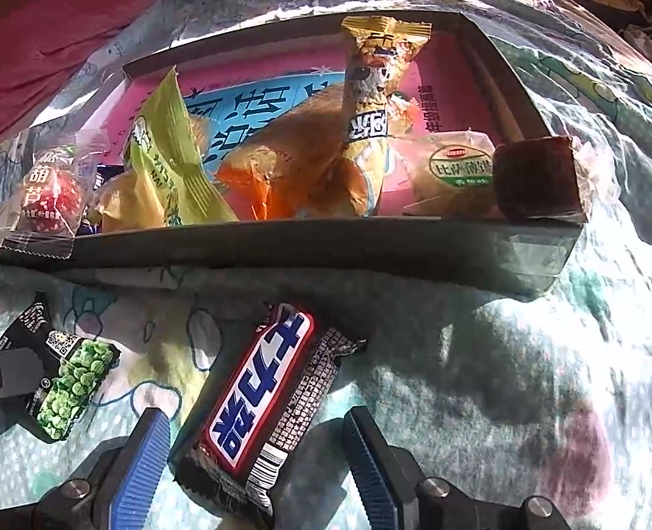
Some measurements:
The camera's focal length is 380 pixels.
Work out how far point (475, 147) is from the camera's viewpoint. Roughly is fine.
13 centimetres
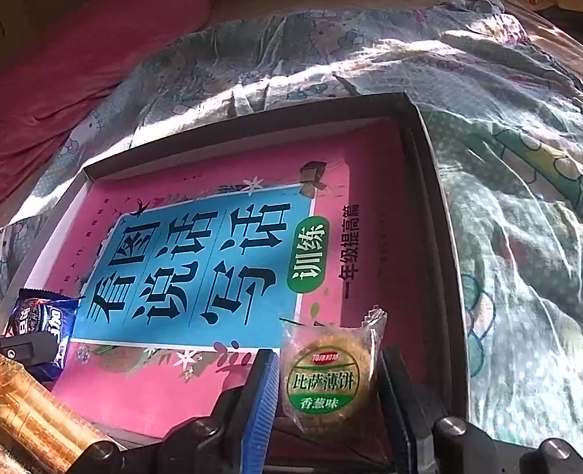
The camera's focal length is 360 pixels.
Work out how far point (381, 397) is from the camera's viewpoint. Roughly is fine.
10 centimetres
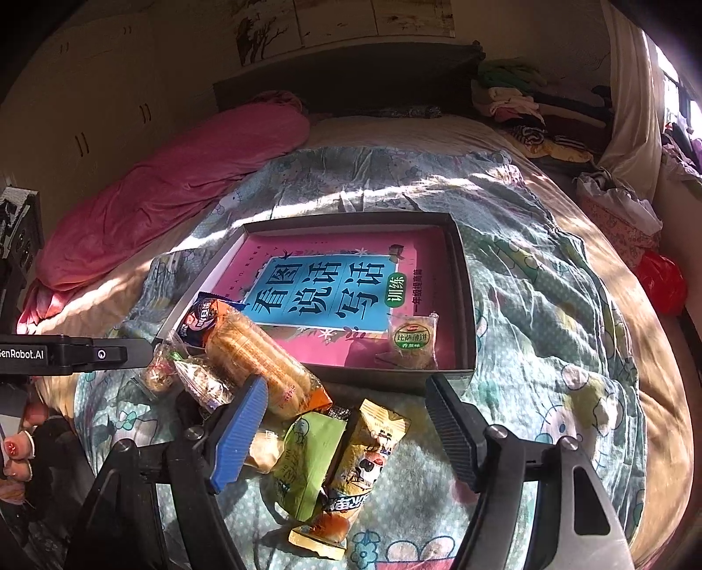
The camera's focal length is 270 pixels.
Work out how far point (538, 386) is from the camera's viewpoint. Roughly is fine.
17 centimetres
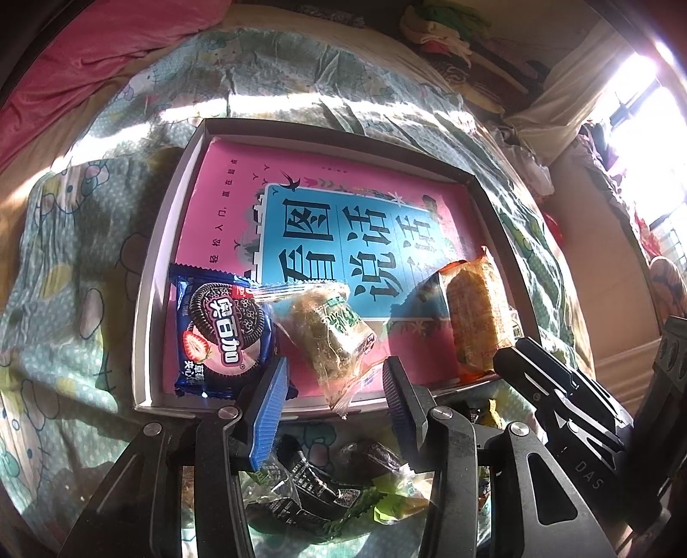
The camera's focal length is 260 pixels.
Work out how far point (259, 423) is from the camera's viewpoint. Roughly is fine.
7 centimetres
